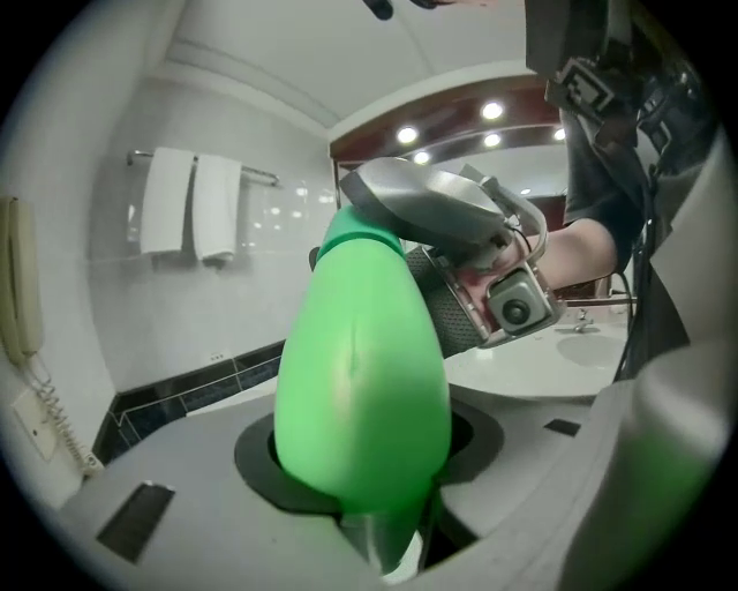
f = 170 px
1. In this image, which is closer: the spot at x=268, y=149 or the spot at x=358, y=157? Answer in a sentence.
It looks like the spot at x=268, y=149 is nearer.
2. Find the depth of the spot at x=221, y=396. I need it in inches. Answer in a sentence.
The spot at x=221, y=396 sits about 19.3 inches away.
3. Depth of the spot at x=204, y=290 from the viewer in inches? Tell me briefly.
Approximately 19.1 inches.
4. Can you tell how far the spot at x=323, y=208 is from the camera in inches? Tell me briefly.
Somewhere near 38.1 inches.
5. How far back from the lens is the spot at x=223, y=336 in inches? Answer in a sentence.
It's 20.9 inches away.
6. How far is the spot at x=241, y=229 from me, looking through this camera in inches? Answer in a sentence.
It's 23.5 inches away.
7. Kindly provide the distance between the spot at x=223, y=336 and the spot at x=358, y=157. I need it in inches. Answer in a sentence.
They're about 50.4 inches apart.
